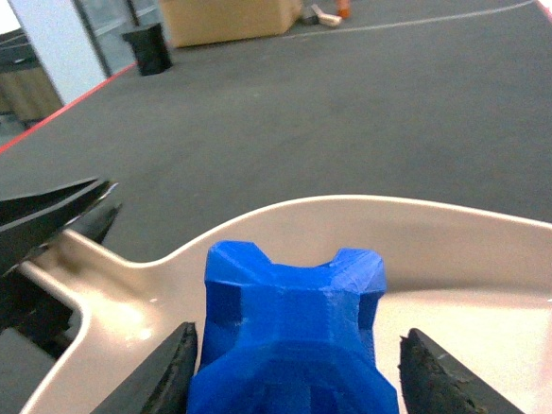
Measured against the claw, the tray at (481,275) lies right.
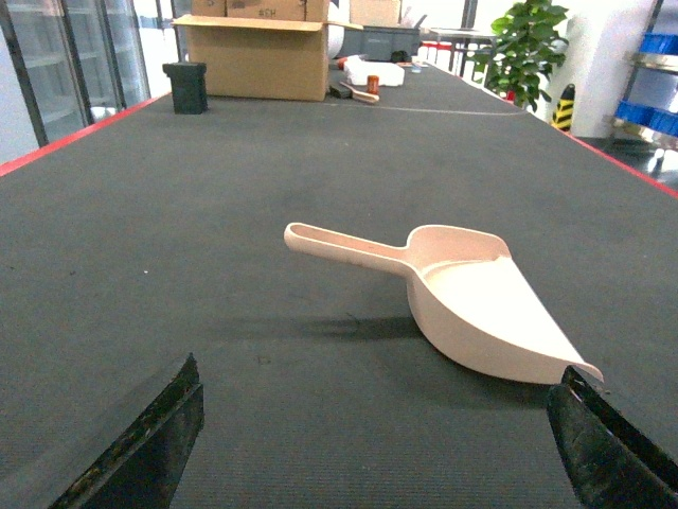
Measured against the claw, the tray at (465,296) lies right.
